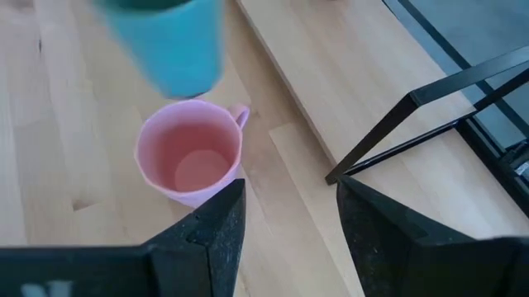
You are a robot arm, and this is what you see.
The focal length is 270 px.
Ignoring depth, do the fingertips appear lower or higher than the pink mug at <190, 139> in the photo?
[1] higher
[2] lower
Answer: 2
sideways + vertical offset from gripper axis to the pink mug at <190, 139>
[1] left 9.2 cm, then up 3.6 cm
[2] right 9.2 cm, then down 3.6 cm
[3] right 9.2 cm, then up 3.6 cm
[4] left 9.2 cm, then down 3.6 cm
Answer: 4
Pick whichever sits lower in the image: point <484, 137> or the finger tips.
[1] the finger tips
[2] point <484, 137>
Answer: 1
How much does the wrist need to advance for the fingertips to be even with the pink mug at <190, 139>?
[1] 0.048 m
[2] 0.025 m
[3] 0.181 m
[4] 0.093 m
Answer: 3
